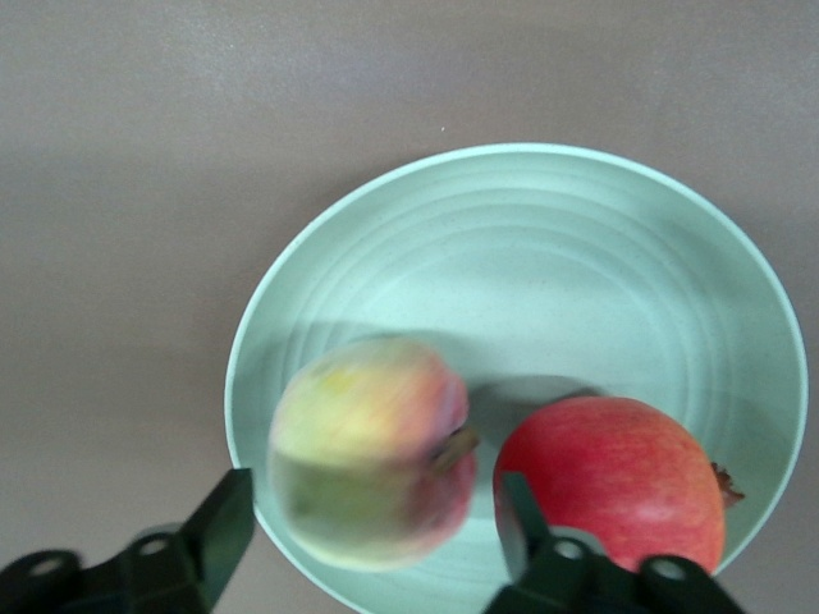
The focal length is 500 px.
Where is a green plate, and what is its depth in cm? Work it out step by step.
Location: (561, 271)
Edges: (226, 426), (795, 321)
Apparent size = √((795 - 226)² + (426 - 321)²) = 579 px
True size ≈ 21.7 cm
Depth = focal length · true size / apparent size = 500 · 21.7 / 579 = 18.7 cm
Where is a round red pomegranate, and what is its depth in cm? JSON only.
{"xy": [618, 472], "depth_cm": 15.2}
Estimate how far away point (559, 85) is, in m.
0.18
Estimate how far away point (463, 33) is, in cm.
18.0
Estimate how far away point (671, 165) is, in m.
0.19
